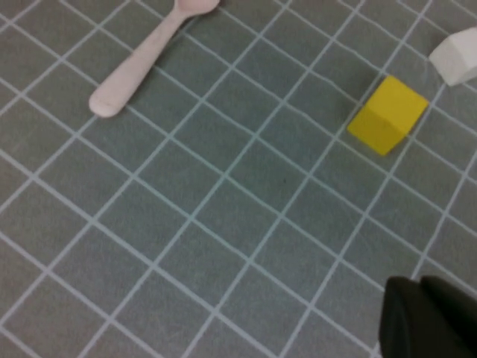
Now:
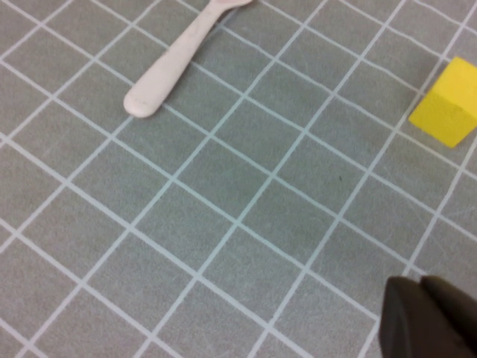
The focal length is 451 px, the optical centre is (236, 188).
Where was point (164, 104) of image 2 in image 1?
[127, 106]
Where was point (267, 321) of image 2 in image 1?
[214, 307]
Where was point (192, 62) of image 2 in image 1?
[155, 66]
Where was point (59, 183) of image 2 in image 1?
[27, 178]
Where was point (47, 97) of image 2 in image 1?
[15, 94]
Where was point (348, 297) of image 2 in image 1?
[285, 286]
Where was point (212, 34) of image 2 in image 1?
[175, 40]
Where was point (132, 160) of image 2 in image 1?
[95, 158]
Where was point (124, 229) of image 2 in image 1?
[86, 222]
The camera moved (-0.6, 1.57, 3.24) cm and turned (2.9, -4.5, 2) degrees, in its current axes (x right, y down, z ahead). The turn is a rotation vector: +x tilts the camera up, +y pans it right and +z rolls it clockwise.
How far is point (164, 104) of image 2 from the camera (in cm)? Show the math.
In image 1: (127, 106)
Lens distortion: small
Corrected for the turn = (127, 106) rotated by (-2.9, 4.5, -2) degrees = (162, 134)
Parallax in y = 134 - 104 = 30 px
Pixels from centre = 134 - 188 = -54 px
Depth = (focal length * move down - pixels from centre * move ahead) / parallax = (451 * 1.57 - (-54) * 3.24) / 30 = (708.07 - (-174.96)) / 30 = 883.03 / 30 = 29.4 cm
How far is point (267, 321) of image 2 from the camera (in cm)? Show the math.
In image 1: (214, 307)
Lens distortion: small
Corrected for the turn = (214, 307) rotated by (-2.9, 4.5, -2) degrees = (254, 332)
Parallax in x = 254 - 267 = -13 px
Pixels from centre = 254 - 236 = 18 px
Depth = (focal length * move right - pixels from centre * move ahead) / parallax = (451 * (-0.6) - 18 * 3.24) / (-13) = (-270.6 - 58.32) / (-13) = -328.92 / (-13) = 25.3 cm
